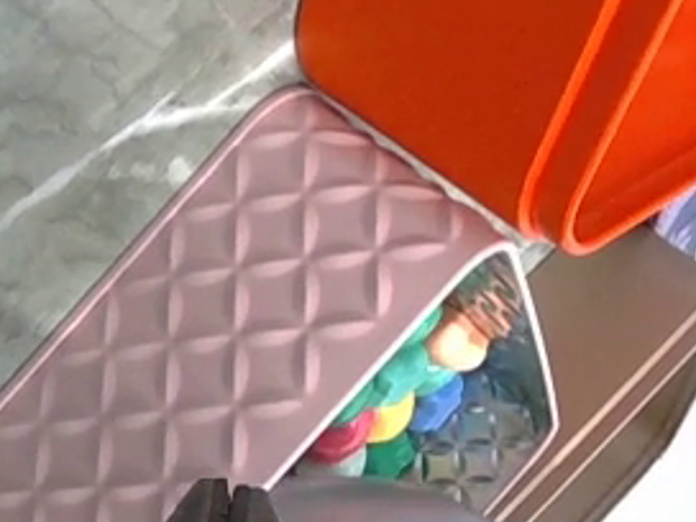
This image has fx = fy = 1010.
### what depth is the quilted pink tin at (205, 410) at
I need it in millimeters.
171

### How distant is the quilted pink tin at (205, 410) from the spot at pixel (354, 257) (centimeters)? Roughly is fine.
4

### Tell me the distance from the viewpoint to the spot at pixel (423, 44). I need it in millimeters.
163

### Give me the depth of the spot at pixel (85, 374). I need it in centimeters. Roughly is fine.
18

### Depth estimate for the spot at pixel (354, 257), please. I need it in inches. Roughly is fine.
7

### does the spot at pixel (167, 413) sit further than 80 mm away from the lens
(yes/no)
yes

